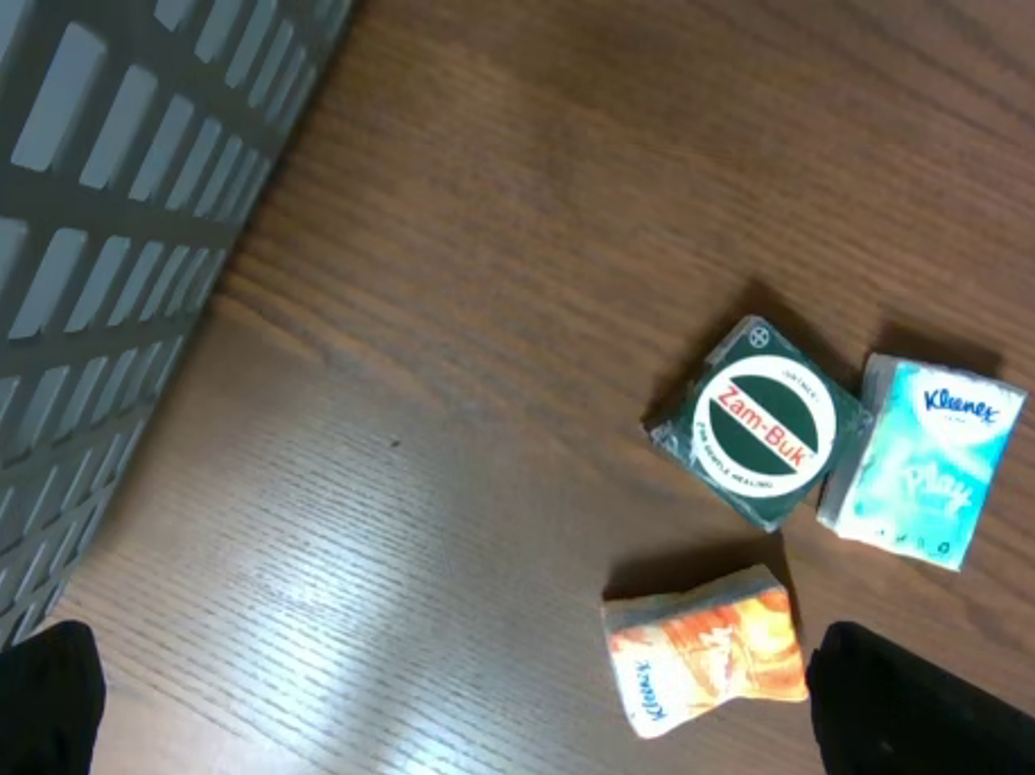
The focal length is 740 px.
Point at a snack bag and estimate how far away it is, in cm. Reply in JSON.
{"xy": [701, 642], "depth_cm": 28.9}
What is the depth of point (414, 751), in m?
0.34
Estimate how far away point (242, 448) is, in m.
0.33
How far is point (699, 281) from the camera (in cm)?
30.7
